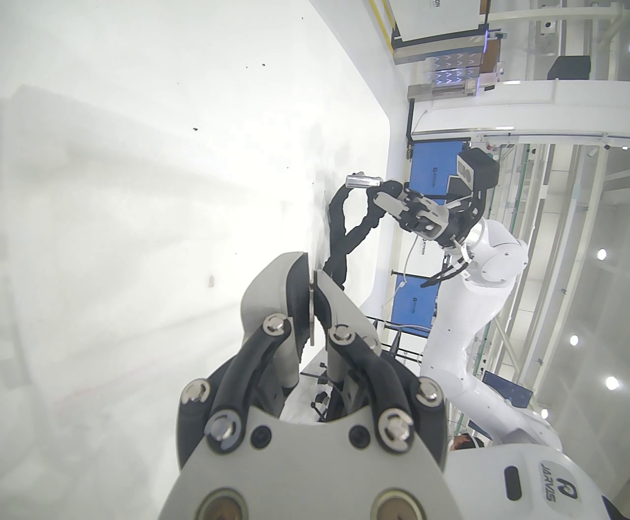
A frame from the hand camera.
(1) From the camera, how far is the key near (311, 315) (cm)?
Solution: around 12.2 cm
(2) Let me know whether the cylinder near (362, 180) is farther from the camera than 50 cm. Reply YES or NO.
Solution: NO
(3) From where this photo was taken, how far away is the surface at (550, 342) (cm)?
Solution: around 351.5 cm
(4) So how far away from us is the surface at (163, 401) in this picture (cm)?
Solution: around 20.0 cm
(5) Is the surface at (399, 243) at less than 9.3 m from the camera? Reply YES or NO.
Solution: YES
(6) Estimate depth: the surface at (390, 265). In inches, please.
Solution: around 147.2 in
